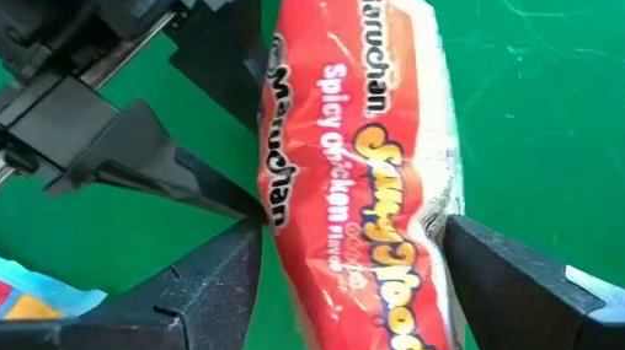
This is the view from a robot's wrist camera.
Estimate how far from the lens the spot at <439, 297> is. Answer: I'd say 8.9 centimetres.
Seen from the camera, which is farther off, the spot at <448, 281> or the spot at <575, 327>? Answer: The spot at <448, 281> is farther.
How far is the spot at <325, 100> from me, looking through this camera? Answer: The depth is 9.5 centimetres.
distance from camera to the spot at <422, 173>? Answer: Around 9.5 centimetres.
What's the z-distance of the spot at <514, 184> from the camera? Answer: Approximately 15.3 centimetres.
